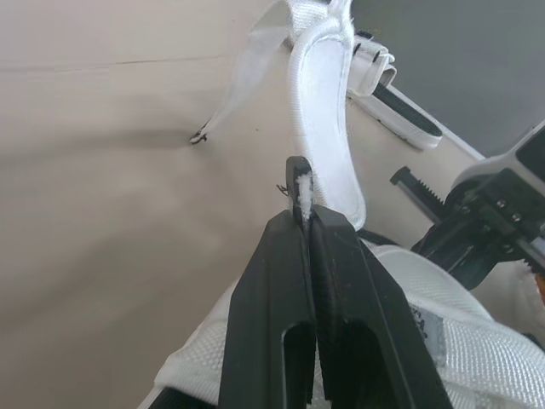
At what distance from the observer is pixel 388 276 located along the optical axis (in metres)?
0.068

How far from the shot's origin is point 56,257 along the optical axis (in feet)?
0.359

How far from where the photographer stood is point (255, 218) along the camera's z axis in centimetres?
17.8

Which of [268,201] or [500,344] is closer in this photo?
[500,344]

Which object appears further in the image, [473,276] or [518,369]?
[473,276]

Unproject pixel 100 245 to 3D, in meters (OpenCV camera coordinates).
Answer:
(-0.062, 0.015, 0.120)

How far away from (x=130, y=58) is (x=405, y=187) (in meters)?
0.205

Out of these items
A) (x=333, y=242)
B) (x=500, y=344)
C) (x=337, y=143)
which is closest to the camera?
(x=333, y=242)

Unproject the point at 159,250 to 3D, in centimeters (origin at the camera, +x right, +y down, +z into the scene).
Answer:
(-4.5, 1.8, 13.3)

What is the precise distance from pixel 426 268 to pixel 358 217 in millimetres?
35

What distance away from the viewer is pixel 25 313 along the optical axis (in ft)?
0.308

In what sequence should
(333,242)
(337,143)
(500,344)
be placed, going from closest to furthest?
(333,242) < (500,344) < (337,143)

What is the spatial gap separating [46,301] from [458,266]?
18.8 centimetres

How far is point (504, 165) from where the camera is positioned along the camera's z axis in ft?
0.584

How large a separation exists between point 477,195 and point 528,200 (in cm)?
2.3

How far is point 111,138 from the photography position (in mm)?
163

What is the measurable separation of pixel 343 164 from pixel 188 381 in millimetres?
103

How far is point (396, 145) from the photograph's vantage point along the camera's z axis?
16.51 inches

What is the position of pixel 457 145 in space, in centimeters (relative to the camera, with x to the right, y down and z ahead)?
(34.7, -10.9, 63.1)

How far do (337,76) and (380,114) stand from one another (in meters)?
0.342

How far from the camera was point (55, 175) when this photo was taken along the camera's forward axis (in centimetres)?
13.1

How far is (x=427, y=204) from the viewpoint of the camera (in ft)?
0.707

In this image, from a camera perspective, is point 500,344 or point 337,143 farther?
point 337,143
